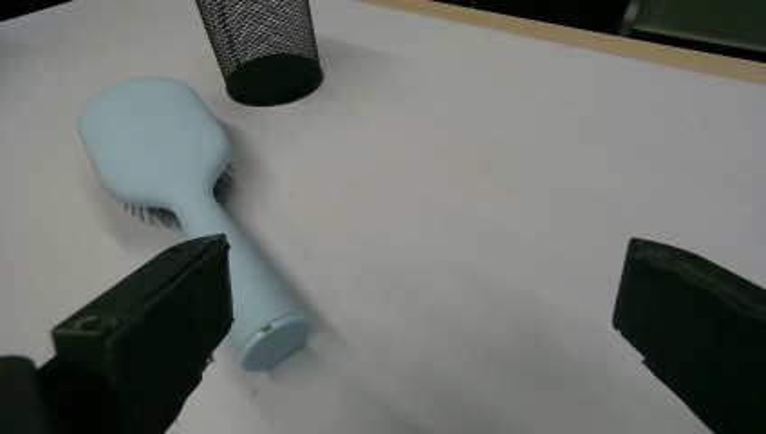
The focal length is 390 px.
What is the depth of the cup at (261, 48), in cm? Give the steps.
Physical span ≈ 7.8 cm
Opposite edges: (215, 57), (314, 38)
Span in the image = √((314 - 215)² + (57 - 38)²) = 101 px
Distance = focal length · physical span / span in the image = 390 · 7.8 / 101 = 30.1 cm
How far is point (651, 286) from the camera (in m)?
0.075
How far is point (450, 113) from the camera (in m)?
0.294
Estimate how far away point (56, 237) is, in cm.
23.0
